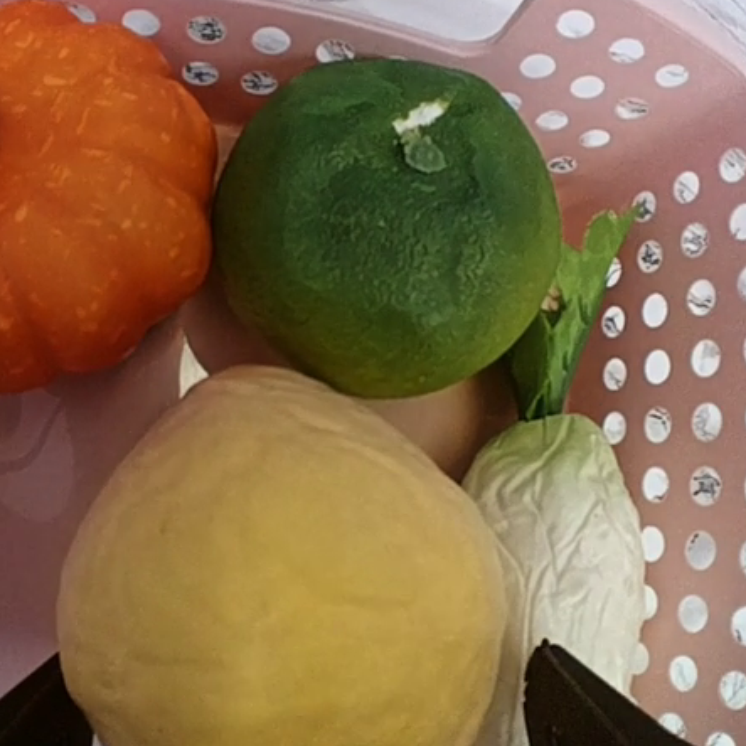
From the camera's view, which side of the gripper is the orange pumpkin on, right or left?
Left
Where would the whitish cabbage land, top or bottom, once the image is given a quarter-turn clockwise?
Bottom
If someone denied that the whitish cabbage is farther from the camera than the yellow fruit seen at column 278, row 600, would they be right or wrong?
Wrong
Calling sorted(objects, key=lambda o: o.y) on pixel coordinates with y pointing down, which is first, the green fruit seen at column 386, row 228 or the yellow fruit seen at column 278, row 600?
The green fruit
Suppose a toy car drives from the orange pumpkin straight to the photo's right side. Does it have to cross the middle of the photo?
Yes
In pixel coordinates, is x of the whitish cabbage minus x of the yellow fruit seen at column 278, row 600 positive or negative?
Positive
